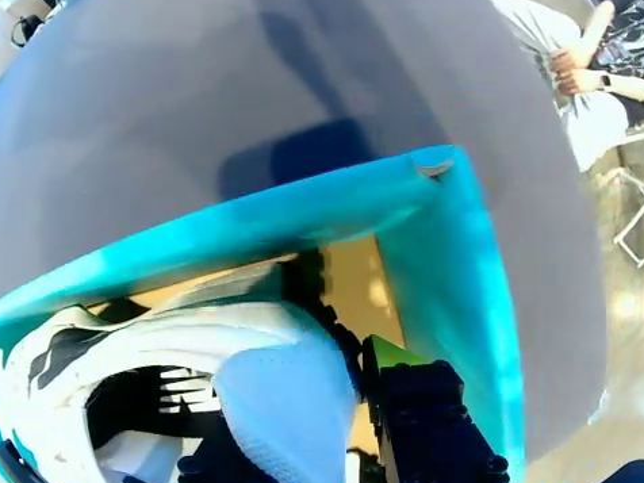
What is the distance between the camera and the surface at (460, 153)?
0.061 metres
What is the distance between the camera and the surface at (570, 298)?
0.194 metres
What is the distance between the camera and the surface at (225, 215)?
0.067 metres
What is the distance between the camera and the surface at (338, 207)?
0.070 metres
